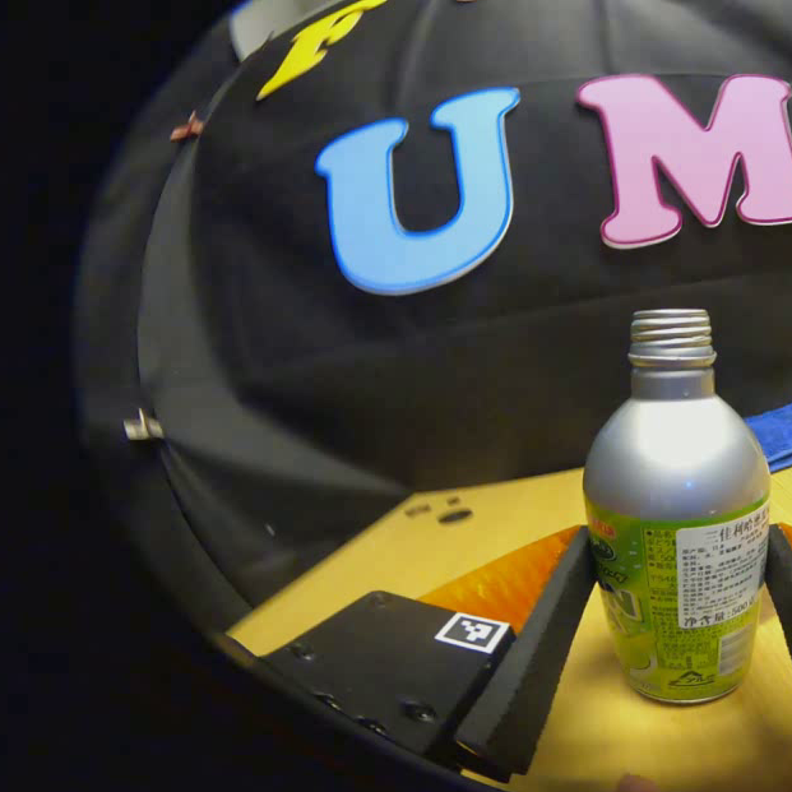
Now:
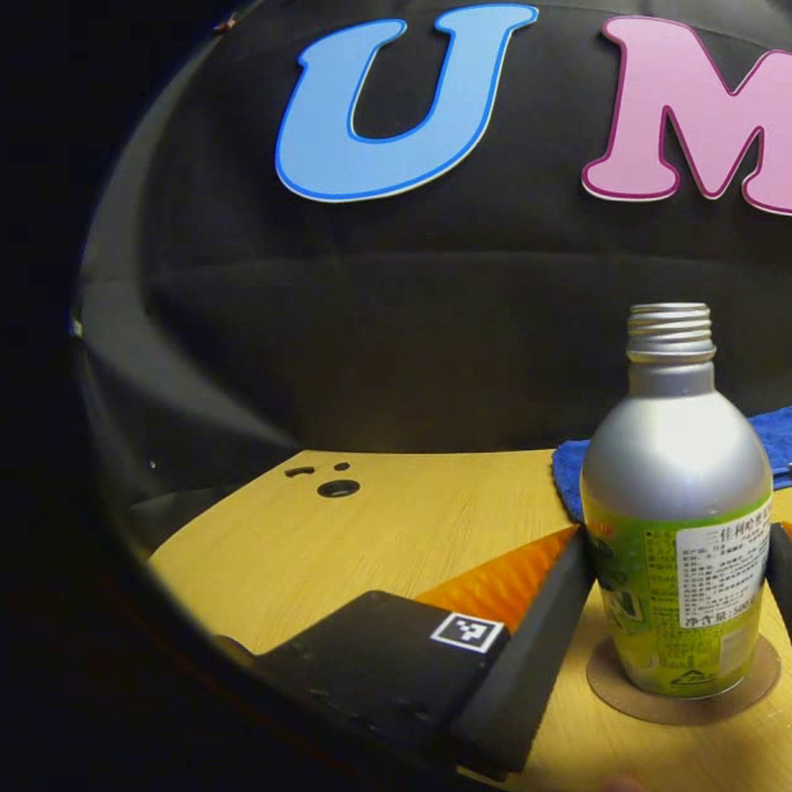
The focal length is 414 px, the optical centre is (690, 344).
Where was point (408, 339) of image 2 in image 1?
[495, 387]
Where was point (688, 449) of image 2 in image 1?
moved
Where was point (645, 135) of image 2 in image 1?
[643, 186]
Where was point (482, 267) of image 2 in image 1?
[542, 320]
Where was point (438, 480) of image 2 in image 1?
[541, 494]
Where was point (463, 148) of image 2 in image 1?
[499, 229]
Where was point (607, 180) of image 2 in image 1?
[622, 231]
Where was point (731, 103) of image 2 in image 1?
[708, 138]
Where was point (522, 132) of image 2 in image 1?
[541, 205]
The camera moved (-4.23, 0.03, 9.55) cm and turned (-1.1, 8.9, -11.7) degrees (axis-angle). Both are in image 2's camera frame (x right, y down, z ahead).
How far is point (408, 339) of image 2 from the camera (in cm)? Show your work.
Match in image 1: (495, 387)
Lens distortion: too large to triangulate
Depth ≈ 38.8 cm
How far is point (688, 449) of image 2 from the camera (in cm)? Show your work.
Match in image 1: it moved, so can't triangulate
Depth ≈ 10.7 cm
